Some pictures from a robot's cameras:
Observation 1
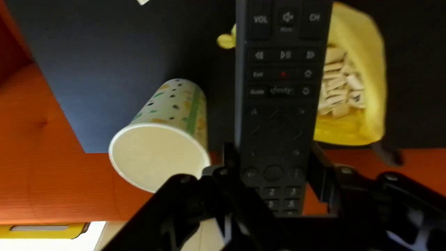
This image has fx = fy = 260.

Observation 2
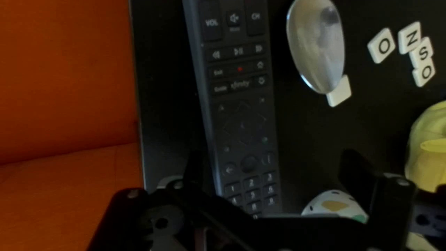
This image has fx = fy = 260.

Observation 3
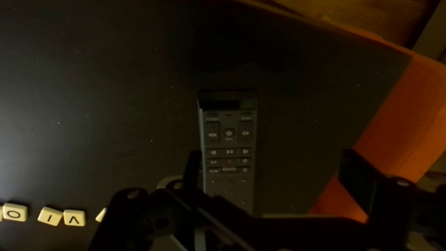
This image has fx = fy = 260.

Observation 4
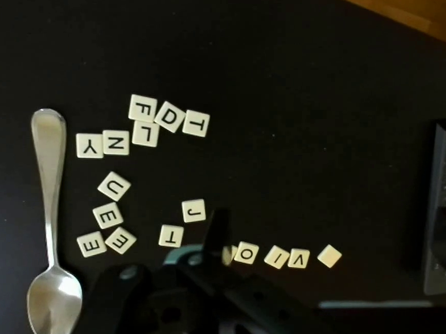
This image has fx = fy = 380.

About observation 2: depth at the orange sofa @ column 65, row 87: 531 mm.
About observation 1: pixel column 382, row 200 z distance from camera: 114 mm.
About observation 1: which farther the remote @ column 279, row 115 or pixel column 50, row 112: Pixel column 50, row 112.
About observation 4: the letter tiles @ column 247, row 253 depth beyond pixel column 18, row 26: 77 mm.
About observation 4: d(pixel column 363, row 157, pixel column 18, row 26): 296 mm.
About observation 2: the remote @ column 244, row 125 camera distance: 155 mm.
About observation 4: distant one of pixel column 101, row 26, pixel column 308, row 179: Pixel column 308, row 179.
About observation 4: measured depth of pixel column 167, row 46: 296 mm.
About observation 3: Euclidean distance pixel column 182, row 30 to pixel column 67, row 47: 79 mm.
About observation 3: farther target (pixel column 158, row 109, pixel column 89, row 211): Pixel column 89, row 211.
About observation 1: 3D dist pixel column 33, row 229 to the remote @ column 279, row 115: 705 mm.
